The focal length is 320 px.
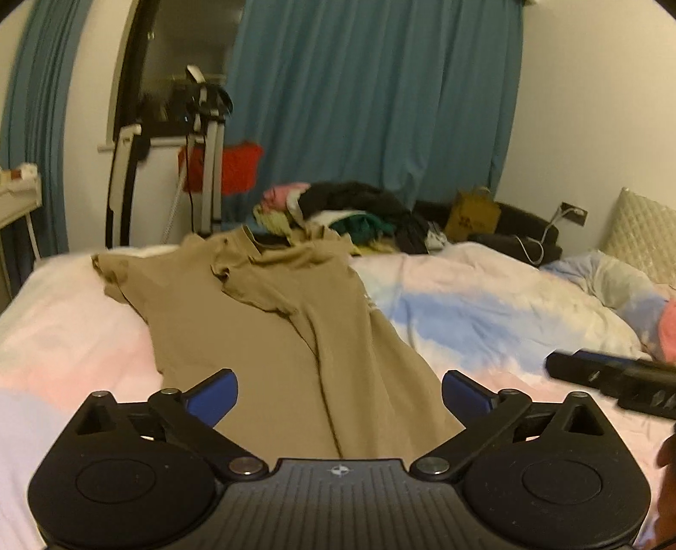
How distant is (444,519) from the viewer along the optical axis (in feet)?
0.136

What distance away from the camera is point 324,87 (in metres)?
1.458

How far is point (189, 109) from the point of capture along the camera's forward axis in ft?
2.618

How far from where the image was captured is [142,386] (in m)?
0.282

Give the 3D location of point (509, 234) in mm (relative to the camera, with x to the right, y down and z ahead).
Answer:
(997, -251, 1666)

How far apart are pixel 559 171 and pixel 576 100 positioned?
48.9 cm

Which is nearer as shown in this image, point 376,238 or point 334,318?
point 334,318

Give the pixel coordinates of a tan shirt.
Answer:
[268, 322]

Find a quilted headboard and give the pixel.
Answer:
(645,237)

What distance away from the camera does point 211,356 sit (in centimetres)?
33.2

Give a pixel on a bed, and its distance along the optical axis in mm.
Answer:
(487, 314), 577 mm

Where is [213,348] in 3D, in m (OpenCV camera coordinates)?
(-0.145, 0.084, 0.346)

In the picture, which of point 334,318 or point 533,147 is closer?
point 334,318

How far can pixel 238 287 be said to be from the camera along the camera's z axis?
0.476 m

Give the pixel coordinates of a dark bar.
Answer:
(611, 377)

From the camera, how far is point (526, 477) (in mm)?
46

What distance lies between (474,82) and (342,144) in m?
1.004

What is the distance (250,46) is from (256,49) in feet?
0.125

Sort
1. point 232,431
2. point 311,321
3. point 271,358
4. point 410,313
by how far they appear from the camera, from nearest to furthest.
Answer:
point 232,431 → point 271,358 → point 311,321 → point 410,313

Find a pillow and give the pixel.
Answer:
(620,276)

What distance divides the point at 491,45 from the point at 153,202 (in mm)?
2327

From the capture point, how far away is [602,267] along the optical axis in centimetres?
87.4
